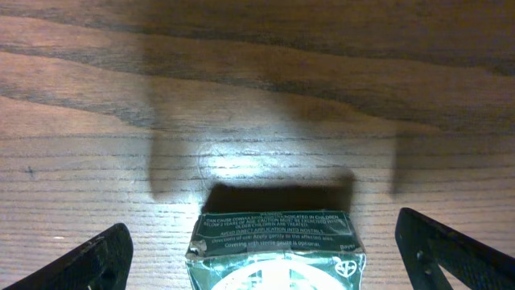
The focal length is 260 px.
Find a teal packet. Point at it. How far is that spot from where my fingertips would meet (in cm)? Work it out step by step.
Where the fingertips would meet: pixel (254, 240), depth ≈ 9.5 cm
Teal packet: pixel (274, 250), depth ≈ 8.9 cm
Forward = object depth − fingertip depth = 8.9 − 9.5 = -0.6 cm
Right of the fingertips ≈ 0.7 cm
Down from the fingertips ≈ 0.1 cm
Distance = √(forward² + right² + down²) = √((-0.6)² + 0.7² + 0.1²) = 0.9 cm
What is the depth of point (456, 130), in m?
0.095
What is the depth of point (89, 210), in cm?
11.6
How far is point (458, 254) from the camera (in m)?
0.067
